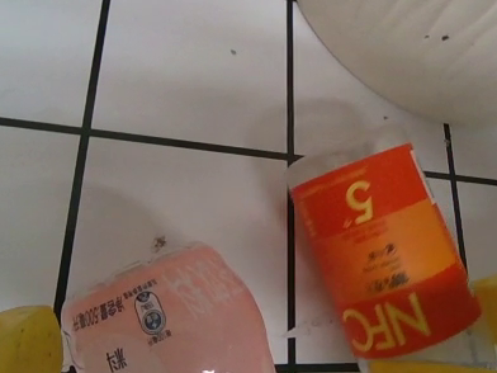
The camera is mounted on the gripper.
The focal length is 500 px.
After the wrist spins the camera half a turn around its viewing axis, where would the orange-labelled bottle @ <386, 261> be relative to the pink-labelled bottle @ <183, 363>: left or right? left
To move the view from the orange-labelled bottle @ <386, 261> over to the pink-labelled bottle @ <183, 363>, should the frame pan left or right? left
